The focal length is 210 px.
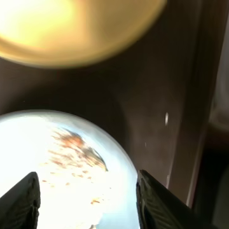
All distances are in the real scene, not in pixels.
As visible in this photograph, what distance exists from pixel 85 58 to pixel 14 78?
5.6 cm

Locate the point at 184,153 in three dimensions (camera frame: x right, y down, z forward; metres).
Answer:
(0.059, 0.034, 0.189)

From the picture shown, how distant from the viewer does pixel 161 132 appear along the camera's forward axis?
185mm

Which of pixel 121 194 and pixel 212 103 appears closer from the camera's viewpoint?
pixel 121 194

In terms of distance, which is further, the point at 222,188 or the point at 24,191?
the point at 222,188

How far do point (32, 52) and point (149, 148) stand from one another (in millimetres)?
123

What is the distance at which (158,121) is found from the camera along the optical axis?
0.184 m

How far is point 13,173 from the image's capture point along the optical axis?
0.459 ft

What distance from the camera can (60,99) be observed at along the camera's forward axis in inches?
6.20

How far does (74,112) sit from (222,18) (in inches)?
5.74

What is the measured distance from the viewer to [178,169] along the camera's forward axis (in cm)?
19.0

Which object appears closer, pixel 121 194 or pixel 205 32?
pixel 121 194

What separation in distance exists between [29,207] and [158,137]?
0.124 m

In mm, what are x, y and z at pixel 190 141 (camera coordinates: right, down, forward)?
(64, 23, 188)

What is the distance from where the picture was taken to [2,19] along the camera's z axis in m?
0.136

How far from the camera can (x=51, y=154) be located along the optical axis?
147mm

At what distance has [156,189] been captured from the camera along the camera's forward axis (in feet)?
0.263
